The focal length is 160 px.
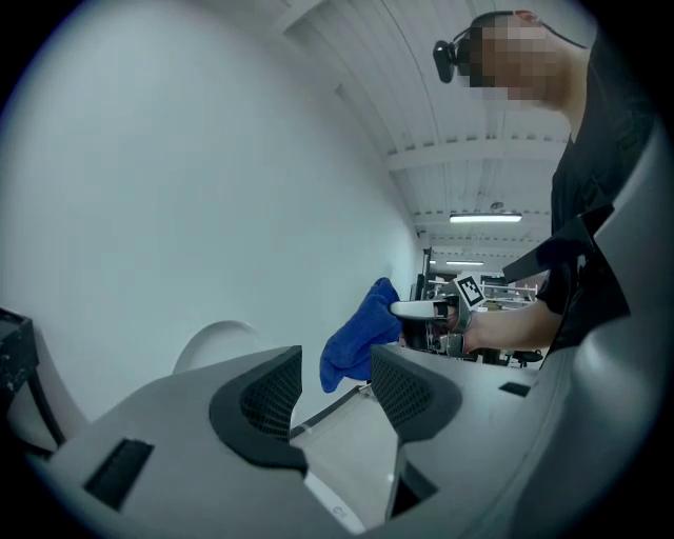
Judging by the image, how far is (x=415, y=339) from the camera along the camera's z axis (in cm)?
23.9

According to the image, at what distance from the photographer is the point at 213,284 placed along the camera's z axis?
380 mm

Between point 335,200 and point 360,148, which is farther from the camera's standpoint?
point 360,148

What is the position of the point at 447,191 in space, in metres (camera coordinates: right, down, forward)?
(1.456, -1.042, 1.757)

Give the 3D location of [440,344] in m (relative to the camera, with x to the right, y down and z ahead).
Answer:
(0.151, 0.112, 0.197)

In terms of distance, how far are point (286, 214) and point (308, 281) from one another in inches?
11.47

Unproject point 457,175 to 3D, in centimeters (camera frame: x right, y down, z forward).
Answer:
(144.1, -113.1, 148.6)

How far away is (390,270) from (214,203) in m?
1.405

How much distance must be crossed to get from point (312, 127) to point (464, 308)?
1019 millimetres

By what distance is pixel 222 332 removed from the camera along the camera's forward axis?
0.385 metres

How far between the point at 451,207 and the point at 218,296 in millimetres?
2813

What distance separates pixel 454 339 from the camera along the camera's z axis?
0.627 ft

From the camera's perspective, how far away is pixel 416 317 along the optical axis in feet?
0.721

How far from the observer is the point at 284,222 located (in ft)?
1.915

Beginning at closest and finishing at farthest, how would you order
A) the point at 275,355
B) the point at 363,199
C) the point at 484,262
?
the point at 275,355 < the point at 363,199 < the point at 484,262

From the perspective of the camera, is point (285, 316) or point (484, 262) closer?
point (285, 316)

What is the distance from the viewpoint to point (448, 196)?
1.833 m

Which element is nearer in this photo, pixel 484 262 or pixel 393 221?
pixel 393 221

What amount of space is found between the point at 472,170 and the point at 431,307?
85.85 inches

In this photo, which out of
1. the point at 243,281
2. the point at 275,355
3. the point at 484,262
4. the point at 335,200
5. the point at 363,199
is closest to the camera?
the point at 275,355

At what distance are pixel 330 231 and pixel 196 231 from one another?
22.74 inches

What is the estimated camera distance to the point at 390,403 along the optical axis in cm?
8.4

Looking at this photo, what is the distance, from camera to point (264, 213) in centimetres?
51.6
